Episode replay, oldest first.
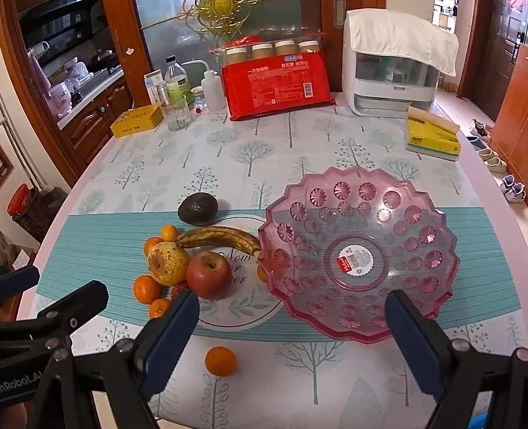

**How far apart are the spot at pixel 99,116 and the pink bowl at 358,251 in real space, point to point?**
Approximately 1850 millimetres.

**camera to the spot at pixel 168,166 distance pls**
583 millimetres.

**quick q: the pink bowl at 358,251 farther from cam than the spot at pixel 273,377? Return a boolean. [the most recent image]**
true

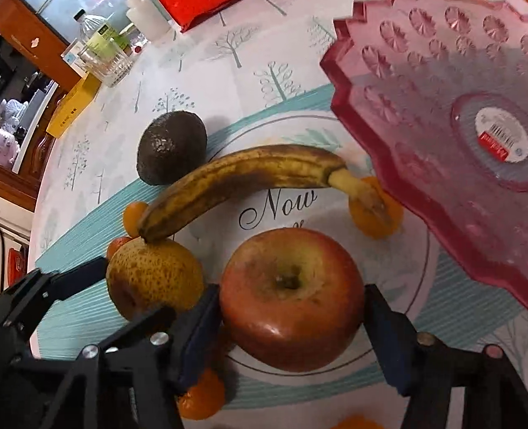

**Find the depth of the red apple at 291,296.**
Its depth is about 90 millimetres.

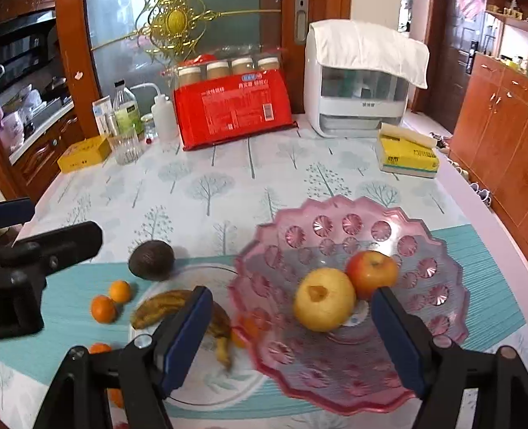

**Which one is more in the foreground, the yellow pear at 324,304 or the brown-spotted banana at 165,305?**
It looks like the yellow pear is nearer.

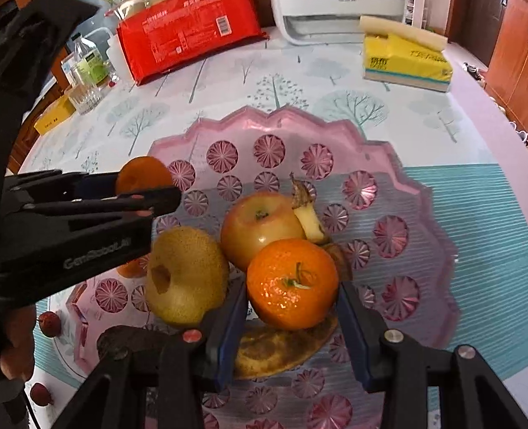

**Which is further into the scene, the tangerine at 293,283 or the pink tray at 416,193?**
Probably the pink tray.

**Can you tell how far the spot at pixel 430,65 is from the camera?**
About 254 millimetres.

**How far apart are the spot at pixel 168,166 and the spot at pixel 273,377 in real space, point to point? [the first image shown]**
Best guess: 508 millimetres.

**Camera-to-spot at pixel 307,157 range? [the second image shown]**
Roughly 145 millimetres.

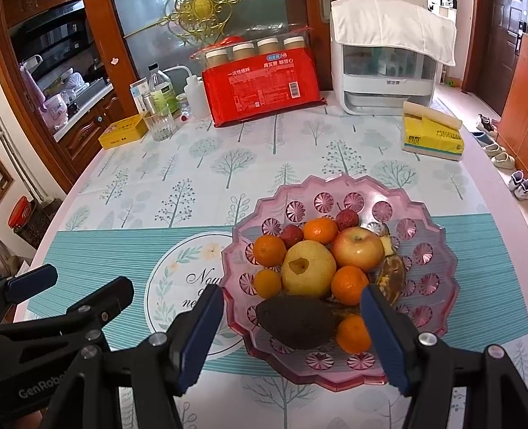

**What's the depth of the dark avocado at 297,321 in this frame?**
Roughly 222 millimetres from the viewpoint.

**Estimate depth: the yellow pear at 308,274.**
The yellow pear at 308,274 sits about 271 millimetres away.

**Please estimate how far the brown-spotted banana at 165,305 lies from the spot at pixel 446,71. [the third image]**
Looks like 3374 millimetres.

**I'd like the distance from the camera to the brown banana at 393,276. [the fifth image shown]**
The depth is 257 millimetres.

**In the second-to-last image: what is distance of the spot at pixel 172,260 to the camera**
Roughly 155 millimetres.

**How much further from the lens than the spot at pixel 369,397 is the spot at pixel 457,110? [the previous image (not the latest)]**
The spot at pixel 457,110 is 157 millimetres farther back.

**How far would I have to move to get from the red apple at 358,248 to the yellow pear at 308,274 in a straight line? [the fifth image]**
Looks like 67 millimetres.

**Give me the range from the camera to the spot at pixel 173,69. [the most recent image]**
The depth is 639 millimetres.

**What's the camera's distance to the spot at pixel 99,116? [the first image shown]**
I'd estimate 1430 millimetres.

